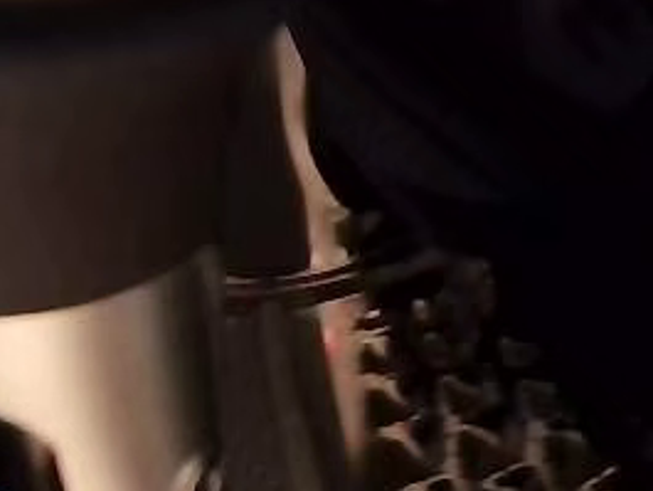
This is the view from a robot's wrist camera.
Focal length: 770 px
- How far from the camera would you say point (176,169) is? Tell me briefly.
- It's roughly 7.8 centimetres from the lens.
- How far from the camera would you say point (218,114) is? Tell me briefly.
- It's roughly 7.8 centimetres from the lens.
- How far from the camera would you say point (124,383) is? Tell me briefly.
- It's roughly 9.1 centimetres from the lens.
- How far from the camera would you say point (50,423) is? Tell me briefly.
- It's roughly 9.2 centimetres from the lens.
- How far from the camera would you say point (146,6) is? Tell me briefly.
- It's roughly 6.6 centimetres from the lens.
- How far from the camera would you say point (77,479) is? Tell me briefly.
- It's roughly 9.7 centimetres from the lens.
- Quick sanity check: point (3,43) more than 2.6 centimetres out from the camera? (yes/no)
- Yes
- How much distance lies between point (77,479) and point (3,43), point to point? Tell me briefly.
- Best guess: 5.4 centimetres.
